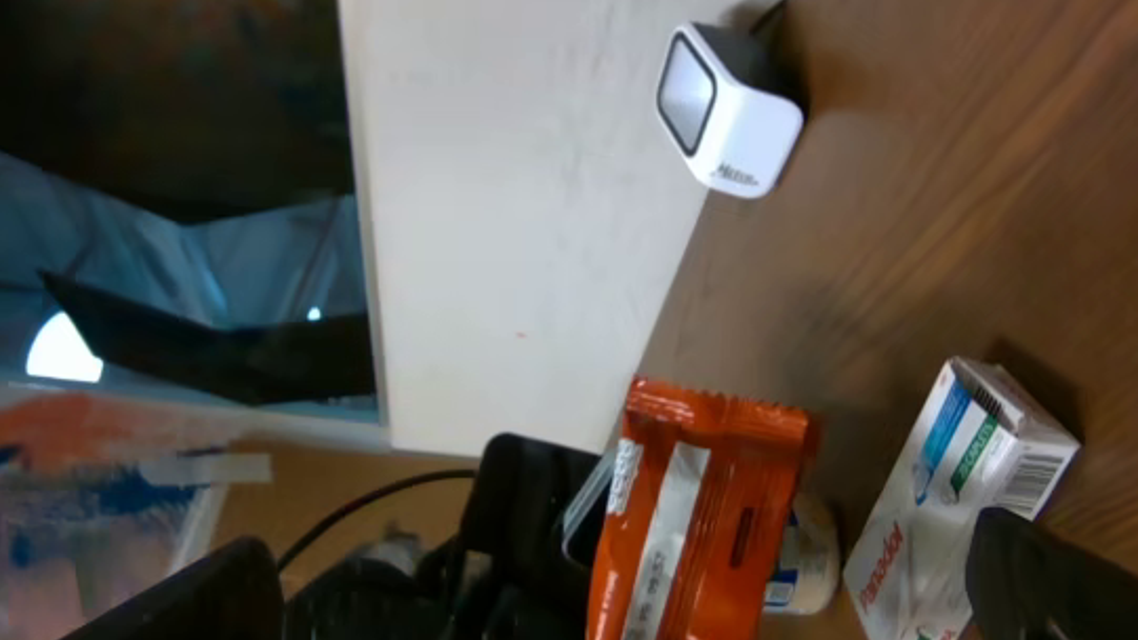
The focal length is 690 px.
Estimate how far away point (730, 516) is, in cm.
17.0
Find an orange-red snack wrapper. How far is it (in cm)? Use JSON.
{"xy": [714, 449], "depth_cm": 17.4}
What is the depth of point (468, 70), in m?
0.605
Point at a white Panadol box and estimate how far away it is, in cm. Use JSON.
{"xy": [985, 455], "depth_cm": 23.2}
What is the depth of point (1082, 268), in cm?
23.4
